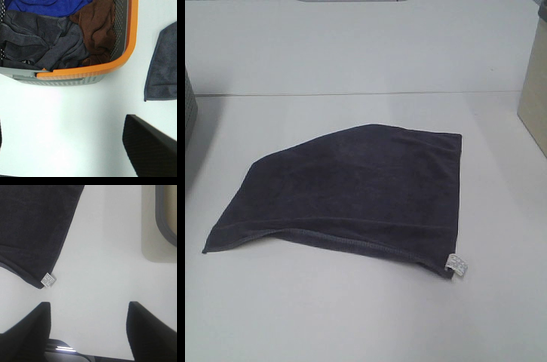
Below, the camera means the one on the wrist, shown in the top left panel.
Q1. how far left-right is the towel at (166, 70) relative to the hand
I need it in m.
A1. Maybe 0.250 metres to the right.

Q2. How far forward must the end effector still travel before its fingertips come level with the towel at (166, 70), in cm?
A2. Still 30.7 centimetres.

